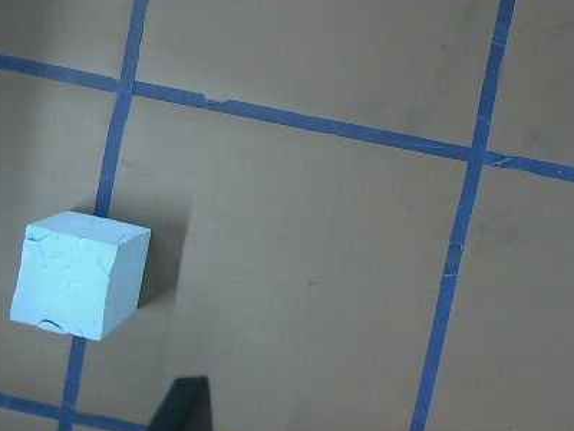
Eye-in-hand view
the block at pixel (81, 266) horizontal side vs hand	left
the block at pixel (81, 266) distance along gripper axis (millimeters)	244
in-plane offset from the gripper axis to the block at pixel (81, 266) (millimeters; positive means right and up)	[-183, -42]
